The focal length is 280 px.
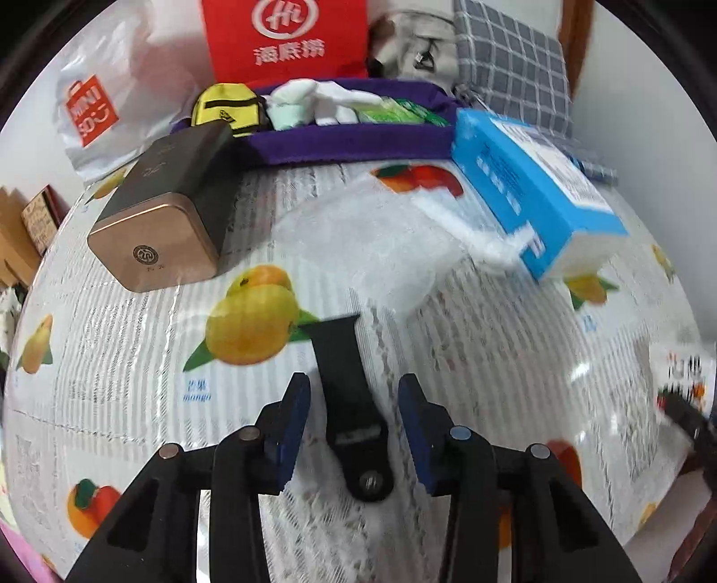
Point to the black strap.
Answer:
(352, 404)

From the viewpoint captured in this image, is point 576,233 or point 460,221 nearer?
point 576,233

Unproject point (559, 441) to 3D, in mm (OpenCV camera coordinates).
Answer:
(112, 70, 107)

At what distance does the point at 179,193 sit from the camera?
111 mm

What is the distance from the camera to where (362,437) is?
113 millimetres

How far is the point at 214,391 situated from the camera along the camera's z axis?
0.121 metres

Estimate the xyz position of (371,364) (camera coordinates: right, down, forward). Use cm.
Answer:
(0.9, 2.5, 13.1)

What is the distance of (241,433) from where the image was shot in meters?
0.074

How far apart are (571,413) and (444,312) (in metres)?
0.100

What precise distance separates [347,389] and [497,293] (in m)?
0.106

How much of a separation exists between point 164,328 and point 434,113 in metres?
0.370

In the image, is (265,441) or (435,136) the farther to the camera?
(435,136)

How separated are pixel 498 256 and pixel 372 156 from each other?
141 millimetres

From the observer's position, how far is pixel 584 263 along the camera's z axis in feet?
0.466

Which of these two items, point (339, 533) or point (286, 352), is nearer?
point (339, 533)

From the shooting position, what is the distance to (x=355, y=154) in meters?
0.212

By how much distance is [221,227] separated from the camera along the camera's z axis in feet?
0.527

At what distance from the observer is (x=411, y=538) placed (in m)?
0.089
